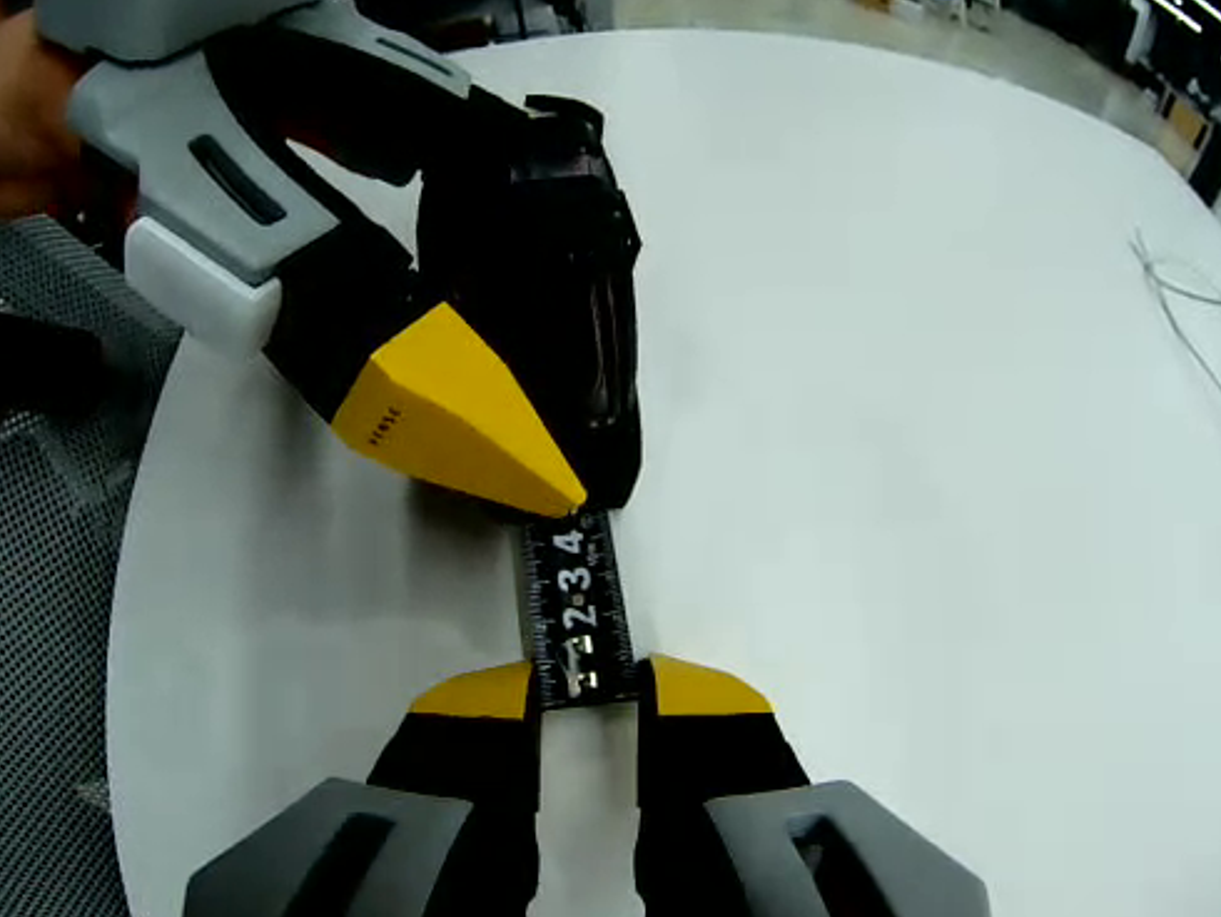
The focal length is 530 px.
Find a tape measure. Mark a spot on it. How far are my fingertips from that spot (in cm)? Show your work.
Where the fingertips would meet: pixel (609, 641), depth ≈ 12.5 cm
Tape measure: pixel (571, 599), depth ≈ 11.4 cm
Ahead = object depth - fingertip depth = 11.4 - 12.5 = -1.1 cm
Right of the fingertips ≈ -0.9 cm
Down from the fingertips ≈ -1.7 cm
Straight-line distance = sqrt(ahead^2 + right^2 + down^2) = sqrt((-1.1)^2 + (-0.9)^2 + (-1.7)^2) = 2.2 cm
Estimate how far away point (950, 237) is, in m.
0.213
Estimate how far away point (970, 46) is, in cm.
222.2
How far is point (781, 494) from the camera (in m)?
0.149
